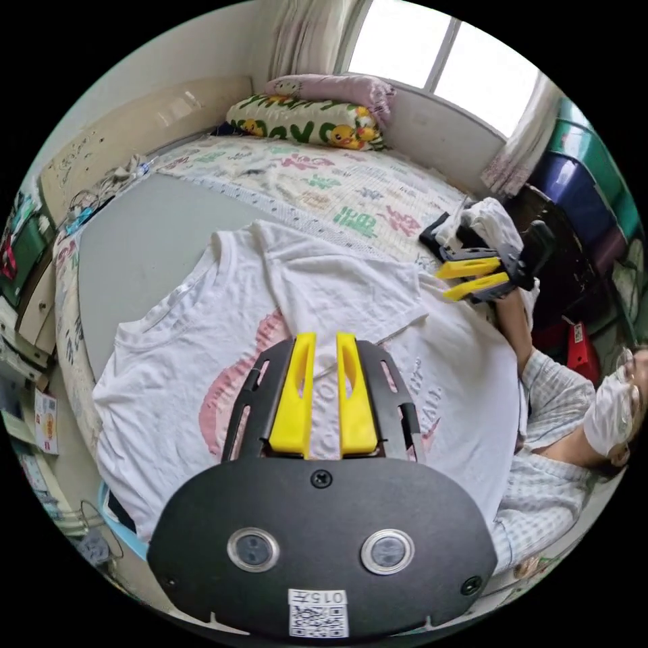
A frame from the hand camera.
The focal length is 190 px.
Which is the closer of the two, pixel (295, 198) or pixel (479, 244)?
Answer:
Pixel (479, 244) is nearer the lens.
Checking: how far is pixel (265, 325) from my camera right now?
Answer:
Around 0.257 m.
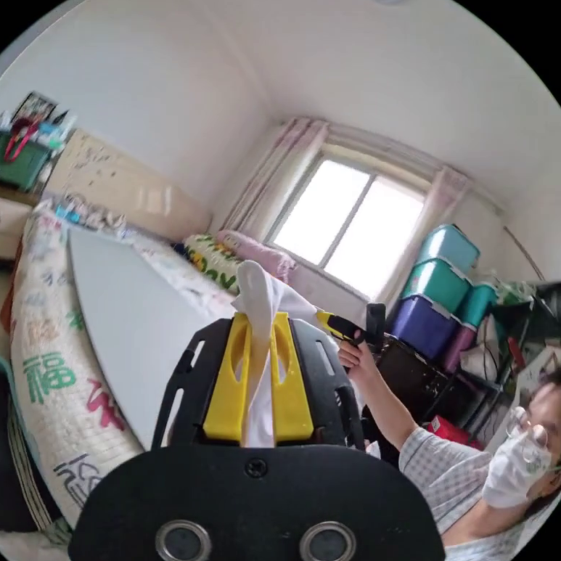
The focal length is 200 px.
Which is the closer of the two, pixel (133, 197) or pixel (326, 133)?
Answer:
Pixel (133, 197) is nearer the lens.
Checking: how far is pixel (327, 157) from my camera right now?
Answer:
Around 3.700 m.
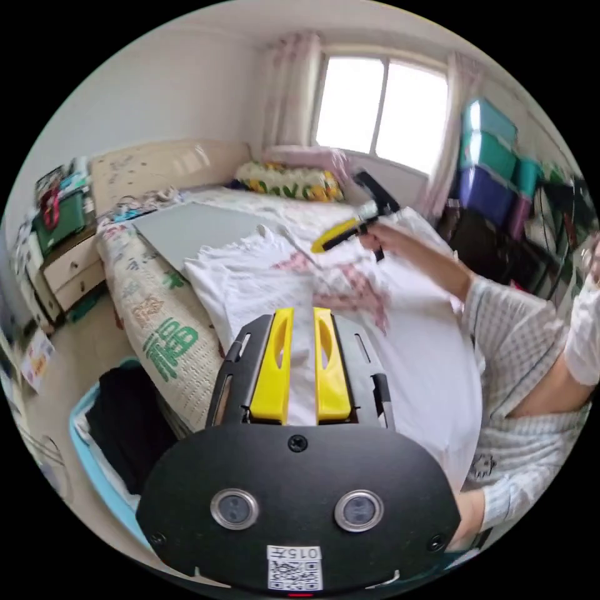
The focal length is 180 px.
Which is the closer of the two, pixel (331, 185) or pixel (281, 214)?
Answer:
Pixel (281, 214) is nearer the lens.
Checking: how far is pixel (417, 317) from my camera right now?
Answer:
Around 0.542 m.
